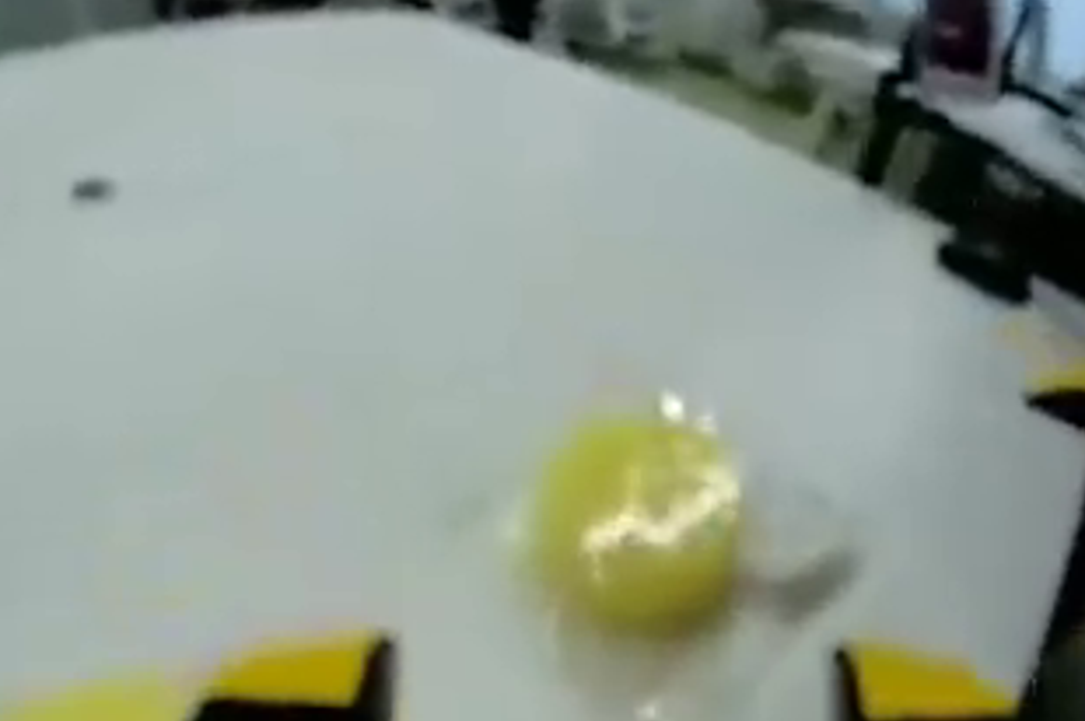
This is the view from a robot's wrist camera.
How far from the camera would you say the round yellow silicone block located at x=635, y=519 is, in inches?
That's 9.2 in.
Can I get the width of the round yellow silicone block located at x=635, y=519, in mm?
roughly 70 mm
